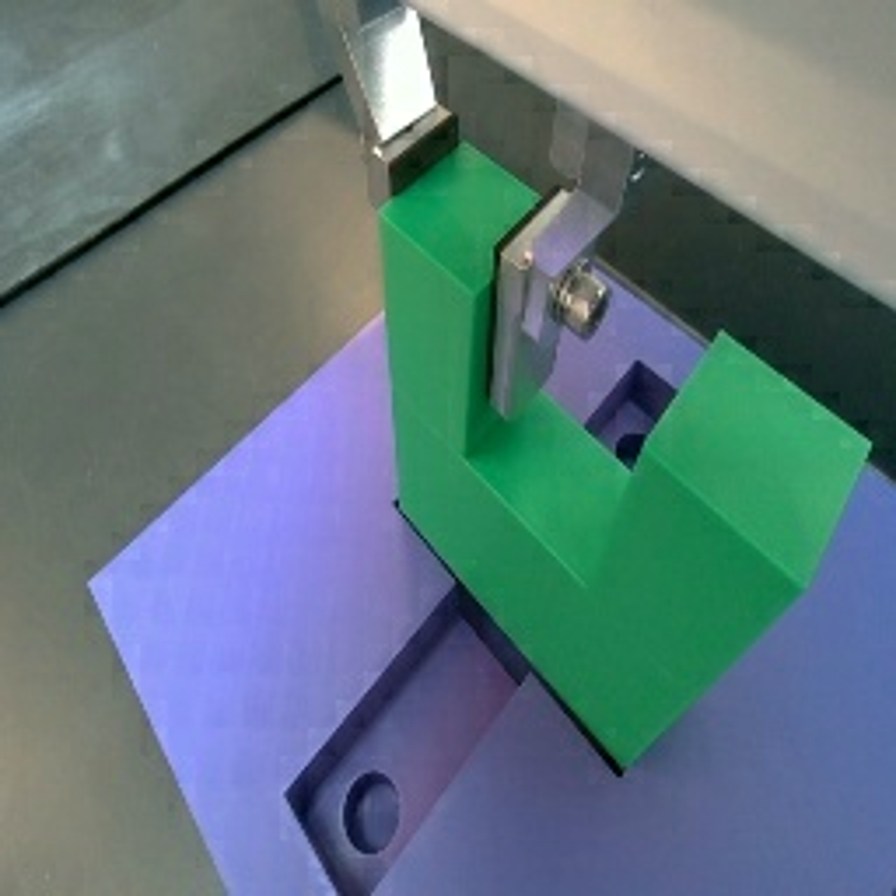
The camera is 0.227 meters above the tabletop.
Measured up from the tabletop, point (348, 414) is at 0.050 meters.
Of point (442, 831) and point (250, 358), point (250, 358) is lower.
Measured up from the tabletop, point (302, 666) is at 0.050 meters.
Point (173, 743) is 0.052 meters above the tabletop.
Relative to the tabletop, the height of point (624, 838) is 0.048 meters.
